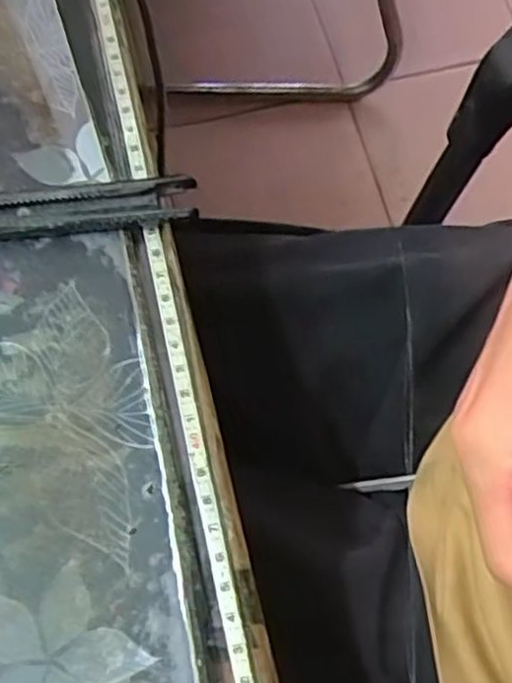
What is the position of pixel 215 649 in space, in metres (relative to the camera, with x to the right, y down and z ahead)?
(-0.013, 0.101, 0.227)

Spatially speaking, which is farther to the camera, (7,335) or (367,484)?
(367,484)

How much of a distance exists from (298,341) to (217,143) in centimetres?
76.2

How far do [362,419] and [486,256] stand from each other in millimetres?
112

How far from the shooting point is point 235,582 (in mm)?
235

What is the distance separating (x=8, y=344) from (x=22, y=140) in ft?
0.30

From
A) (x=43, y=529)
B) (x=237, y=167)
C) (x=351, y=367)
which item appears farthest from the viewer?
(x=237, y=167)

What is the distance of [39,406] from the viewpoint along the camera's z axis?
25.7 centimetres

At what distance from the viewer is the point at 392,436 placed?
1.206 feet

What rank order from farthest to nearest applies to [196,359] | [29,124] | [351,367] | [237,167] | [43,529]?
[237,167], [351,367], [29,124], [196,359], [43,529]

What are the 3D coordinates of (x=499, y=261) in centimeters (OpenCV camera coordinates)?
(12.9, -4.2, 39.0)

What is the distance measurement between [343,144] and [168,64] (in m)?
0.30

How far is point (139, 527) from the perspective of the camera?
9.50 inches

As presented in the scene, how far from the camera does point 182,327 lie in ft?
0.89

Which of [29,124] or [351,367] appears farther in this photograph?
[351,367]

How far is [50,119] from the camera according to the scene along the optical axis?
303mm

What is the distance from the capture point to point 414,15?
1.29 meters

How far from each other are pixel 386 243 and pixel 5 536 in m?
0.25

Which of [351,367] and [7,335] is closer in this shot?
[7,335]

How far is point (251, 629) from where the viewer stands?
231mm

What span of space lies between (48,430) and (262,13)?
42.01 inches

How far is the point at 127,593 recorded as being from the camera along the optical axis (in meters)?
0.23

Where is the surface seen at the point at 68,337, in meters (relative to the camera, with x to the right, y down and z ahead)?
(-0.071, -0.001, 0.267)
